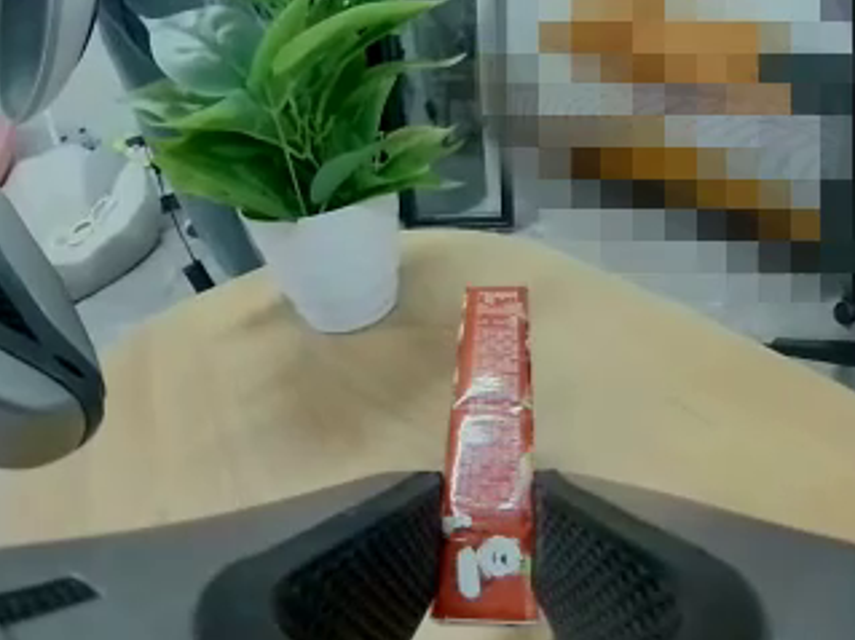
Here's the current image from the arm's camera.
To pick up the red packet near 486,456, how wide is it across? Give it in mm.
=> Roughly 25 millimeters.
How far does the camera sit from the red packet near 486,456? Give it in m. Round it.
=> Roughly 0.11 meters.
